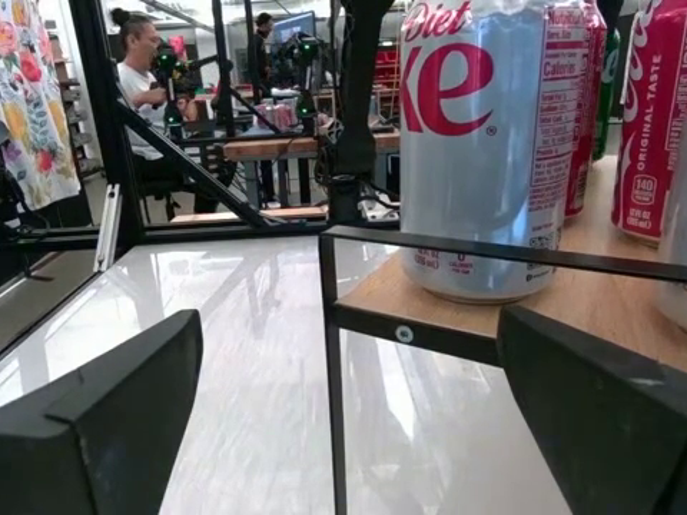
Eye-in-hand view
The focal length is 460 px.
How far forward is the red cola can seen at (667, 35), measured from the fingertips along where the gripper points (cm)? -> 13.2 cm
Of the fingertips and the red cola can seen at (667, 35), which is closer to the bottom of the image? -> the fingertips
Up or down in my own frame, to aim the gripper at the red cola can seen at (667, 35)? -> up
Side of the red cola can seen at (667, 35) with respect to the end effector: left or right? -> right
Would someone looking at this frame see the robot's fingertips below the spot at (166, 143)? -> yes
